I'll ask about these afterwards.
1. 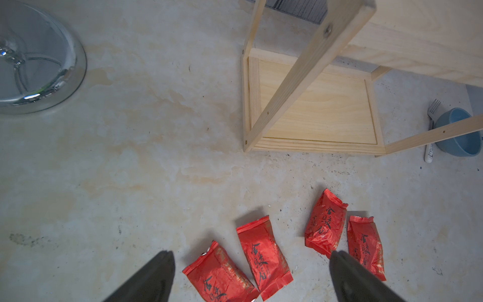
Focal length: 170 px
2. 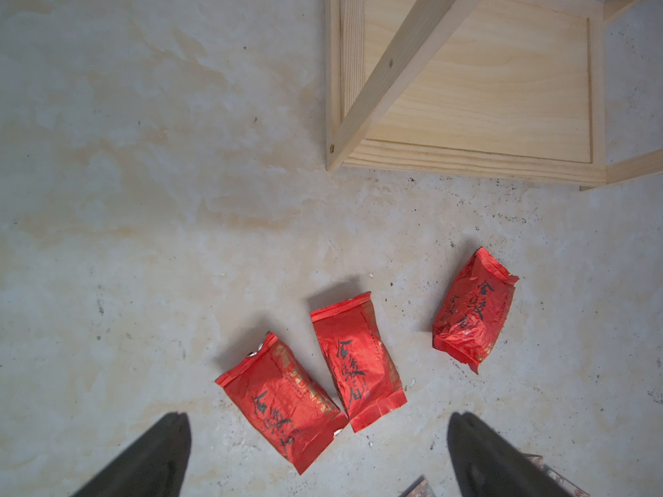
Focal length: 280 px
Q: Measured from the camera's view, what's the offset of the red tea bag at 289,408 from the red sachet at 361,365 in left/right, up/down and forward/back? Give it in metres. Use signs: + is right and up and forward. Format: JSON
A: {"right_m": -0.057, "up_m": -0.024, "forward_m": -0.019}
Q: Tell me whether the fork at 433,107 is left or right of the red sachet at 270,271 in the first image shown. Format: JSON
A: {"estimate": "right"}
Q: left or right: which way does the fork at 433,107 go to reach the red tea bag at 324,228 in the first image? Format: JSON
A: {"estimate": "left"}
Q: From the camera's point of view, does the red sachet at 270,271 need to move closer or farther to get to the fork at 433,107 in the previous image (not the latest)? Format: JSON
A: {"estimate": "farther"}
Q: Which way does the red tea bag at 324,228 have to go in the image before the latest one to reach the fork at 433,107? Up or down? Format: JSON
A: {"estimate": "up"}
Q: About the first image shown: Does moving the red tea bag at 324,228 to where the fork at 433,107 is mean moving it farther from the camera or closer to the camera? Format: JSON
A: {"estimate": "farther"}
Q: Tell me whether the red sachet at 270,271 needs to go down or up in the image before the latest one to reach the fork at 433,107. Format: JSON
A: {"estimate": "up"}
